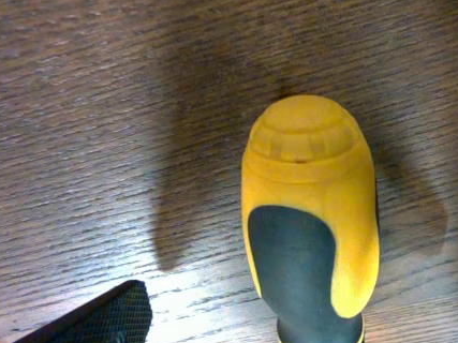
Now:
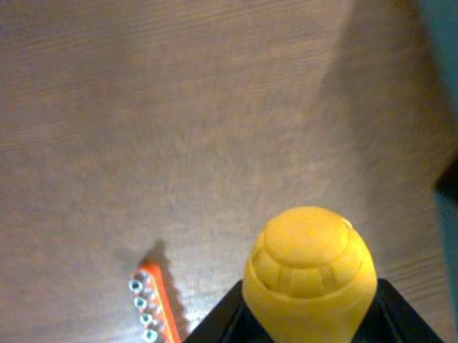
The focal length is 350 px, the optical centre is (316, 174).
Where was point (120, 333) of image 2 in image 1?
out of view
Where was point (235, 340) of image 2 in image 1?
on the gripper
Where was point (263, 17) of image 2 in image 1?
out of view
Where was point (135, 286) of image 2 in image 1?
out of view
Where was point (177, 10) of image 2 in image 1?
out of view
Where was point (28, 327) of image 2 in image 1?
out of view
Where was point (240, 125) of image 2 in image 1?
out of view
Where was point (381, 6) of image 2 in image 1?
out of view
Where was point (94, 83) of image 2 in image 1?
out of view
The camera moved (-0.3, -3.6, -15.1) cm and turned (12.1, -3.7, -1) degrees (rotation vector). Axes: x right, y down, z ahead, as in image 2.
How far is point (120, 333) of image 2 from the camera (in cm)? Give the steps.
Match in image 1: out of view, so can't triangulate
Depth ≈ 25.9 cm
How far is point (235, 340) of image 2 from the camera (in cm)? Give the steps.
Match in image 1: it moves with the camera, so can't triangulate
Depth ≈ 7.2 cm
